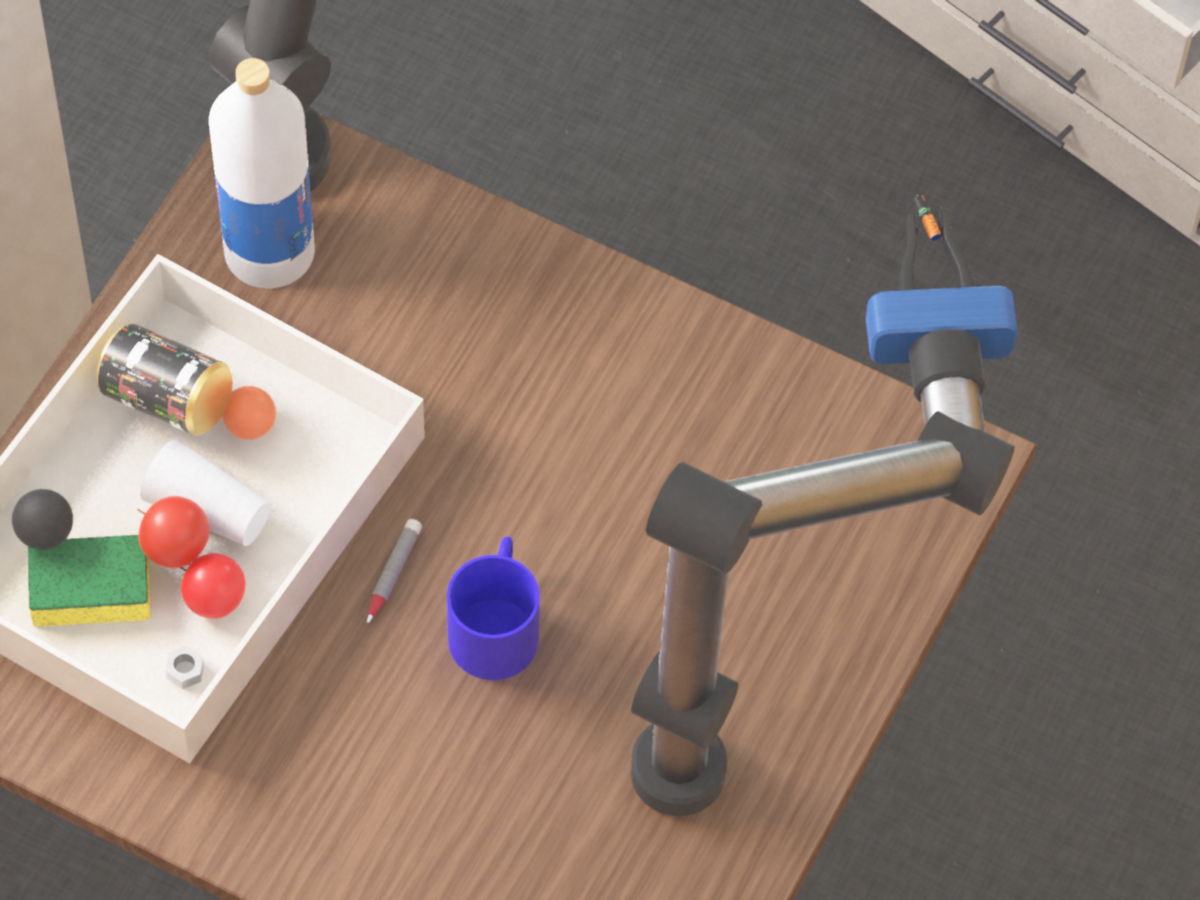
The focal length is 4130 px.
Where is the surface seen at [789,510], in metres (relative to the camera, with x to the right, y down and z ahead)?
(0.155, 0.049, 3.377)

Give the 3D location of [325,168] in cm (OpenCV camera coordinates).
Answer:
(-27.0, -27.7, 406.8)

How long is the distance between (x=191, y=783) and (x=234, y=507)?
0.262m

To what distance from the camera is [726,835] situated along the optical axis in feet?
12.317

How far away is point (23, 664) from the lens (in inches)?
150.18

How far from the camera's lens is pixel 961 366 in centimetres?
354.9

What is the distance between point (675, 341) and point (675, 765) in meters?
0.487

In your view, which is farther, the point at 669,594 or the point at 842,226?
the point at 842,226

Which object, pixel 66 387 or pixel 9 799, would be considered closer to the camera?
pixel 66 387

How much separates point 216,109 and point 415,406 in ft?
1.092

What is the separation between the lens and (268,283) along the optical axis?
4.013m

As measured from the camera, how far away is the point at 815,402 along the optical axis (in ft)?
13.031

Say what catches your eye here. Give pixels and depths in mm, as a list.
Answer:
- battery [927, 217]: 3656 mm
- marker [394, 566]: 3862 mm

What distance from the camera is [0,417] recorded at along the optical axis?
466.1 centimetres

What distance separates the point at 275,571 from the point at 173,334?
27.7 centimetres

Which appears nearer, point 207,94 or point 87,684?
point 87,684

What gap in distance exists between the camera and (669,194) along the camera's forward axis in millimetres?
5140

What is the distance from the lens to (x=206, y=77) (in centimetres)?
520.9
